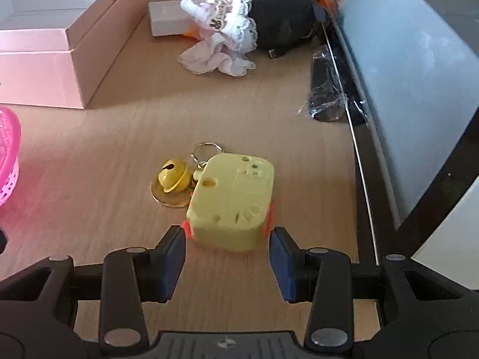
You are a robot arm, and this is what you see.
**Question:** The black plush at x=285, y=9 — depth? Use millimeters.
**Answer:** About 299 millimeters

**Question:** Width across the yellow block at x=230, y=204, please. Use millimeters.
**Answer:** About 35 millimeters

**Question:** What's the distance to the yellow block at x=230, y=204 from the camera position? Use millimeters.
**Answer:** About 153 millimeters

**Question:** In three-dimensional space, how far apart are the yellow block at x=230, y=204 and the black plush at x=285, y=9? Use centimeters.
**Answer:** About 21.7 centimeters

